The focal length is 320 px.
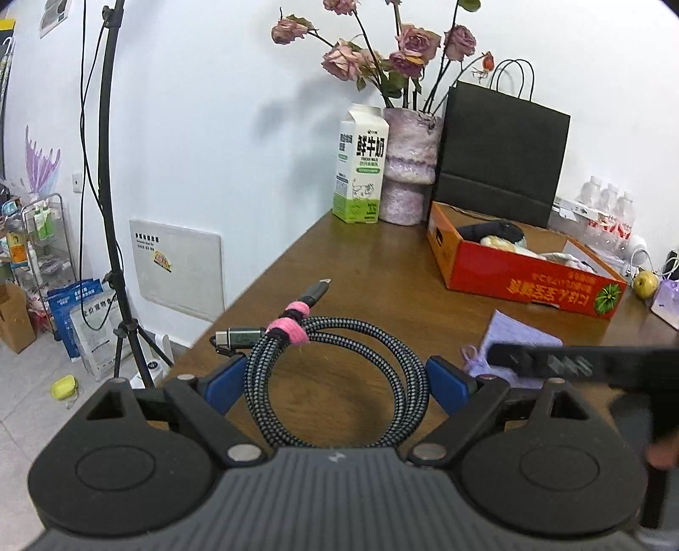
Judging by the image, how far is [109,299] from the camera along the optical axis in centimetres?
106.7

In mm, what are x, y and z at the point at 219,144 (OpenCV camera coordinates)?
(-336, -392, 790)

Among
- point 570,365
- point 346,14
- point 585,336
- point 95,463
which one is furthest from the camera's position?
point 346,14

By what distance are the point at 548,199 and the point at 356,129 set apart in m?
0.423

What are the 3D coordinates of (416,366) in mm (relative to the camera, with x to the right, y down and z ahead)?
(38, 41, 149)

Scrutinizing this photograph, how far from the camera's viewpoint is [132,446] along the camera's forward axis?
0.052 meters

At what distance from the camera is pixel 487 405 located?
3.06 inches

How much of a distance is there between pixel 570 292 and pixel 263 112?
2.596 ft

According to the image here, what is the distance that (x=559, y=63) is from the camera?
482mm

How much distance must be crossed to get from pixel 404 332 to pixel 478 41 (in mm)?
699

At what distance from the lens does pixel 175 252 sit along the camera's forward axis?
97.7cm

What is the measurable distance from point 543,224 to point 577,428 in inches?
25.85

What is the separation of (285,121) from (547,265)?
2.218 ft

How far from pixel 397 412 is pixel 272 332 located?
72 millimetres

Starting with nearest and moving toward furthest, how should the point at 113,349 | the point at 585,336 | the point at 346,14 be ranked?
1. the point at 585,336
2. the point at 346,14
3. the point at 113,349

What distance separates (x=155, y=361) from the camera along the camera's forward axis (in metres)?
1.048

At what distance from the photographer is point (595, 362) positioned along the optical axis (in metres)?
0.132

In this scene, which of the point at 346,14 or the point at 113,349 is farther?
the point at 113,349

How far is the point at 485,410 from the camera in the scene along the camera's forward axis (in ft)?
0.249

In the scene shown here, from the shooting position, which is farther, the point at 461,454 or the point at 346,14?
the point at 346,14

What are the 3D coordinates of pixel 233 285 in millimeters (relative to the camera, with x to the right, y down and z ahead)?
(-340, 8, 986)

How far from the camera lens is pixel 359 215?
0.623 m

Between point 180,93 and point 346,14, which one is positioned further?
point 180,93
